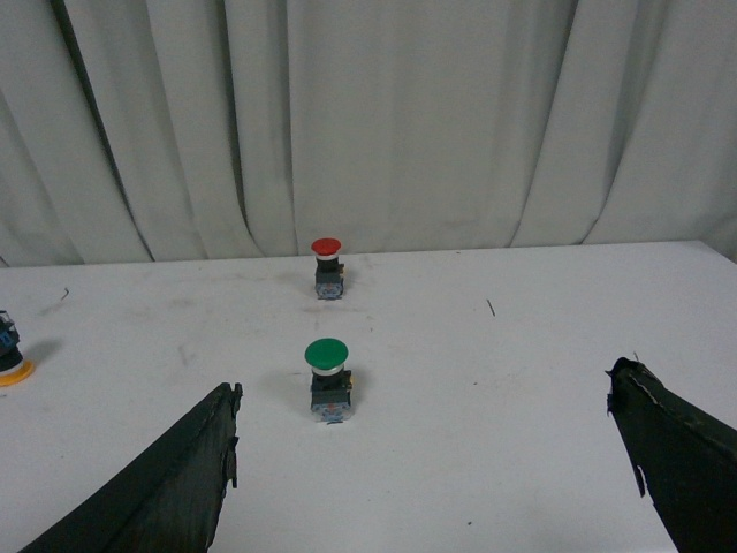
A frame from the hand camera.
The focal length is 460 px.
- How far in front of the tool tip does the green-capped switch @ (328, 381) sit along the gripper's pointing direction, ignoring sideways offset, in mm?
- ~247 mm
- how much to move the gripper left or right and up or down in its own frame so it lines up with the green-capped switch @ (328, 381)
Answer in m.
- 0.047 m left, then 0.225 m down
